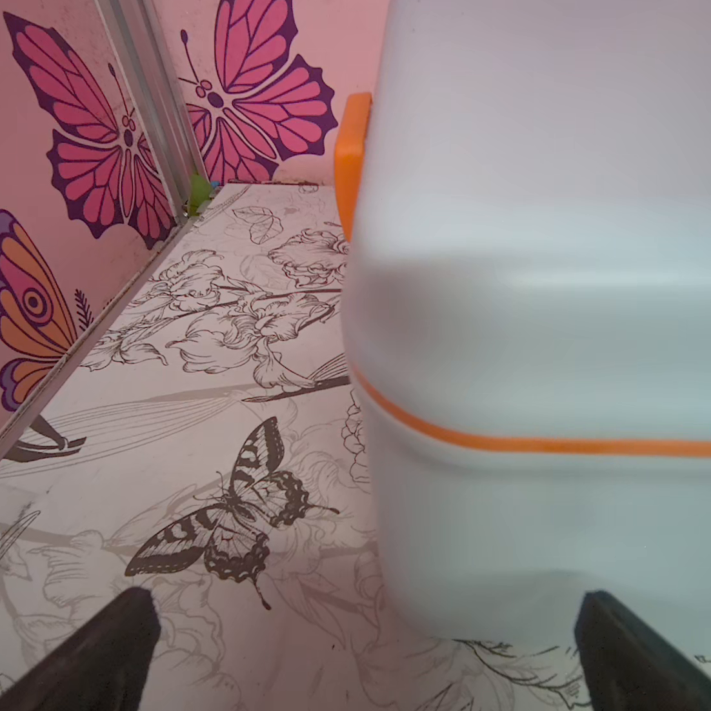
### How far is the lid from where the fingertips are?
8.5 cm.

